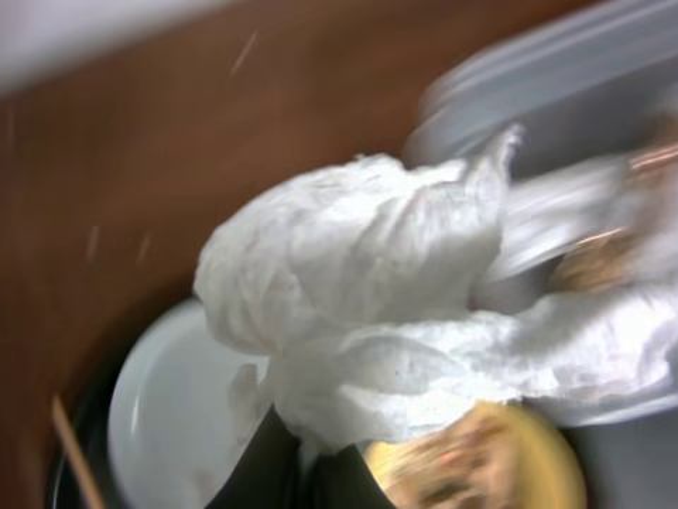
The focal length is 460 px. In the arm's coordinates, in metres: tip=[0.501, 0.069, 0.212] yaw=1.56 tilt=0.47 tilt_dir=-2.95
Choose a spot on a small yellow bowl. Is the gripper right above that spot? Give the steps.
Small yellow bowl: at (551, 485)
Going straight down, the gripper lands at: (334, 313)
Offset right in the picture: about 0.133 m
Offset up in the picture: about -0.101 m
Picture right, in the arm's axes = (cos(yaw), sin(yaw)) = (cos(1.56), sin(1.56)) = (0.011, 1.000)
Picture up, in the arm's axes = (-sin(yaw), cos(yaw)) = (-1.000, 0.011)
Move = offset right * picture right + offset up * picture up = 0.133 * (0.011, 1.000) + (-0.101) * (-1.000, 0.011) = (0.102, 0.132) m
Target = tip + move = (0.501, 0.069) + (0.102, 0.132) = (0.603, 0.201) m
Distance to move = sqrt(0.102^2 + 0.132^2) = 0.167 m
Lined up (within 0.02 m)? 0.167 >= 0.02, so no
